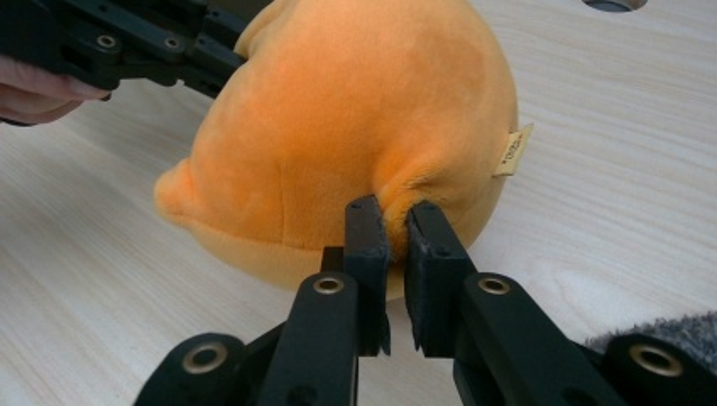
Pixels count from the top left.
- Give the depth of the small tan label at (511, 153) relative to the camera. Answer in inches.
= 4.4
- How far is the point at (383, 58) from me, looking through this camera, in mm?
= 90
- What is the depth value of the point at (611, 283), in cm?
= 17.7
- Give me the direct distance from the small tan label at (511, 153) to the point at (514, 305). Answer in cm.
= 6.1
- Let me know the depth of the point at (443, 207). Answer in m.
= 0.103
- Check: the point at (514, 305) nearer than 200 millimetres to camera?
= yep
